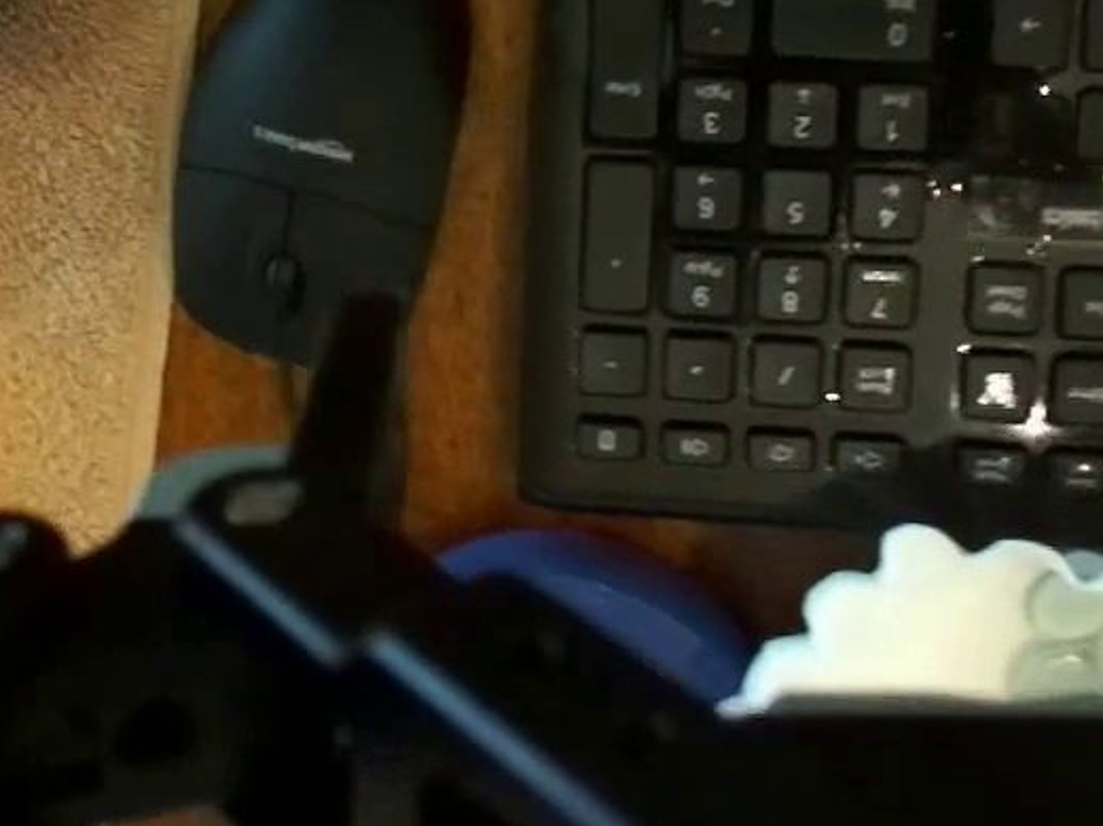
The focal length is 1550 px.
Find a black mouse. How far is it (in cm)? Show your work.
Location: (327, 81)
Opposite edges: (189, 101), (448, 155)
Apparent size = √((448 − 189)² + (155 − 101)²) = 265 px
Actual size ≈ 5.9 cm
Distance from the camera = focal length × actual size ÷ apparent size = 1550 × 5.9 ÷ 265 = 34.5 cm
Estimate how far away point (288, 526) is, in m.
0.112
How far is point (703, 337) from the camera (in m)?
0.337
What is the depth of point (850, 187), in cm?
33.0
